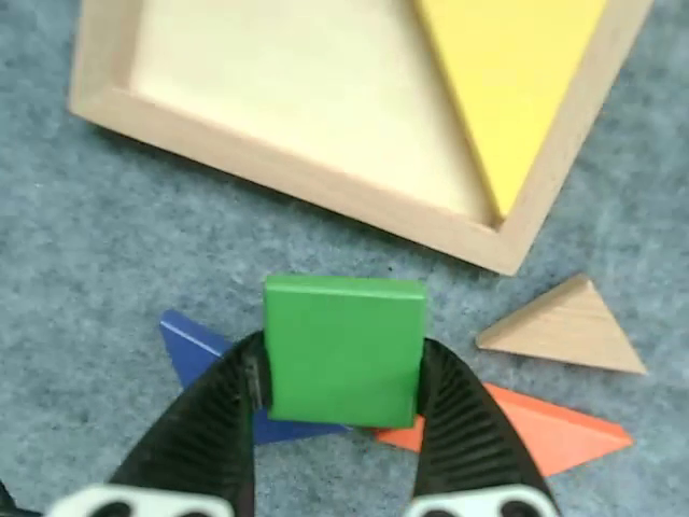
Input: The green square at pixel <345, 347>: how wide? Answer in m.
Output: 0.038 meters
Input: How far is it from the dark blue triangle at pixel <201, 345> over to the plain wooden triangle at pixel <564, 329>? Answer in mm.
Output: 101 millimeters
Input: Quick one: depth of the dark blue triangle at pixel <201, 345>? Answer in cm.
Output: 13.9 centimeters
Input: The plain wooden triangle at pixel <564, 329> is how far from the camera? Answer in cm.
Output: 13.2 centimeters
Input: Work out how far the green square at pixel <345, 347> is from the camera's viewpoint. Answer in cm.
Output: 11.5 centimeters
